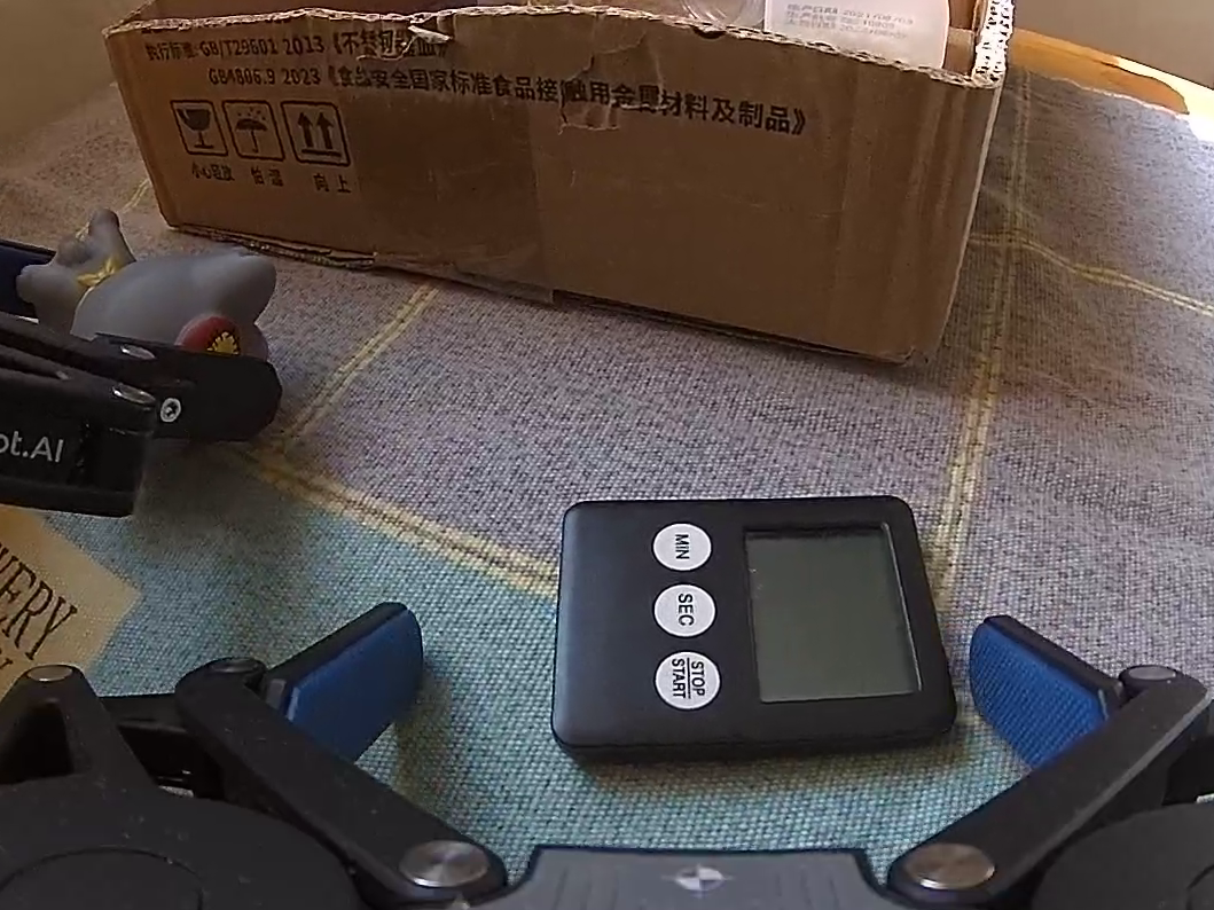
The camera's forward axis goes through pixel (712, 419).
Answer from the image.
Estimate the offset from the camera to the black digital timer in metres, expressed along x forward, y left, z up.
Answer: [0.149, -0.015, -0.036]
